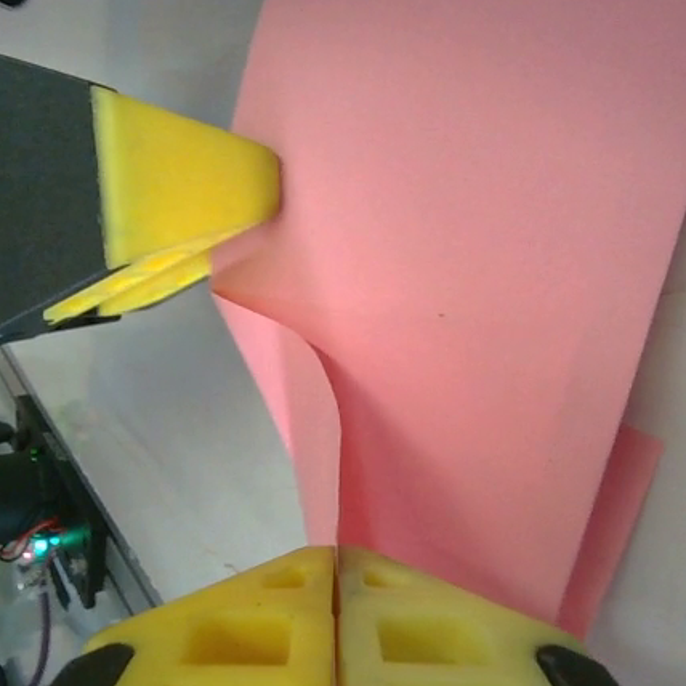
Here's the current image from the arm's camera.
<question>Should the hand be moved left or right to match up with the pink paper at (488,133)?</question>
<answer>Right.</answer>
<question>Please tell me how far I should go up or down in the end effector's frame to center on the pink paper at (488,133). I need it in cm.</question>
<answer>5.4 cm up.</answer>
<question>how far in front of the tool tip is the pink paper at (488,133), along the approach
I need it in cm.</question>
<answer>6.5 cm.</answer>
